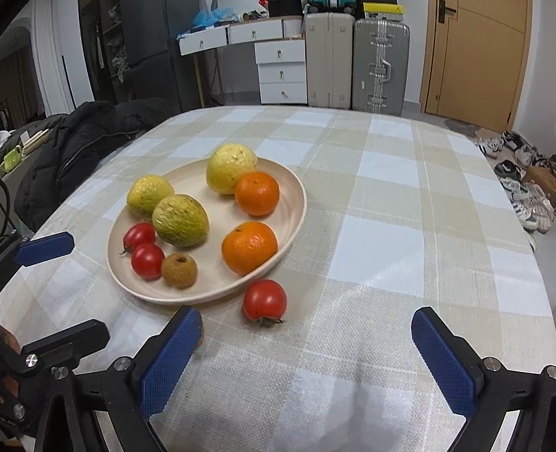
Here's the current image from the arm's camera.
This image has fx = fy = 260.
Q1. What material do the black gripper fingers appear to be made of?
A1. Plastic

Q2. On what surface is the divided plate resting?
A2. A light-coloured tabletop

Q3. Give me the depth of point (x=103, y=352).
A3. 0.172m

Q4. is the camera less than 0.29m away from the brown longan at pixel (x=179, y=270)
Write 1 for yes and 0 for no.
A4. 1

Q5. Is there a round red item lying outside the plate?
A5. Yes

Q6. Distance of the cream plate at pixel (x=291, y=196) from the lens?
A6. 0.283m

